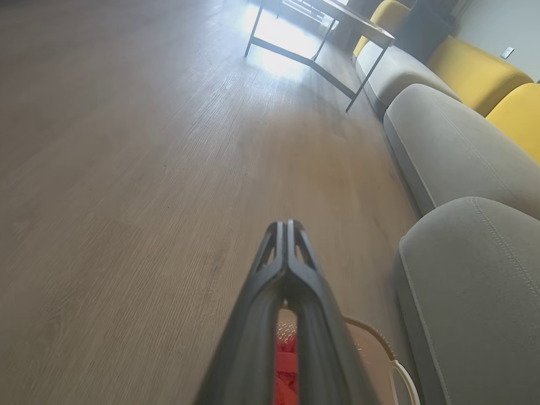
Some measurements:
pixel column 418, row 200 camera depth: 44.9 in.
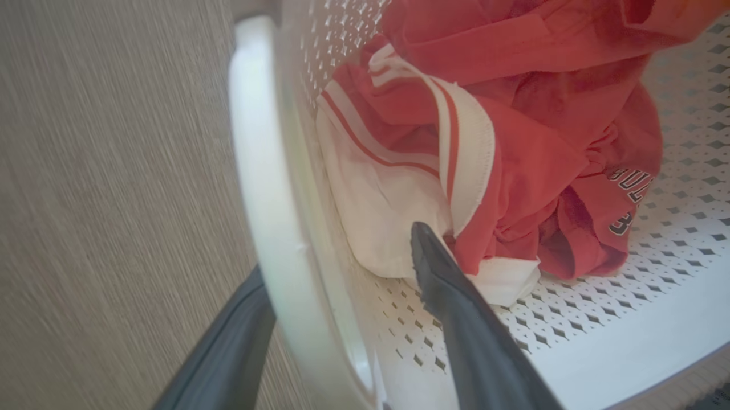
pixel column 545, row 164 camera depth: 6.3 in.
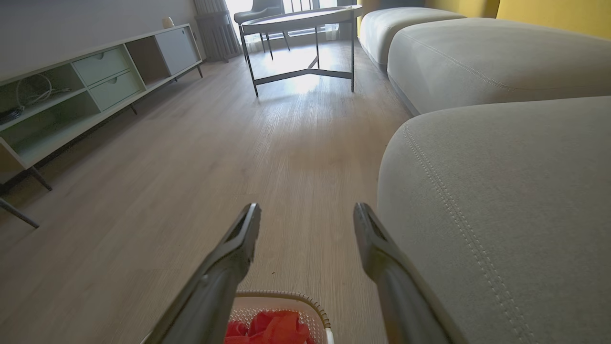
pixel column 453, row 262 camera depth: 9.9 in.
